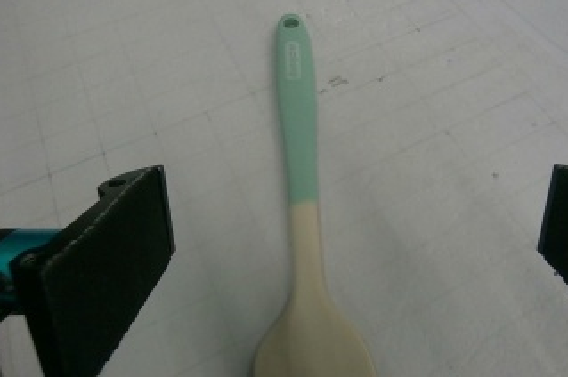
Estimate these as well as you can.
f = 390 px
How broad is the handle?
=> 1.7 centimeters
Can you tell how far the handle is from the camera?
=> 19.0 centimeters
If I'm looking through this camera, how far away is the spoon?
=> 13.5 centimeters
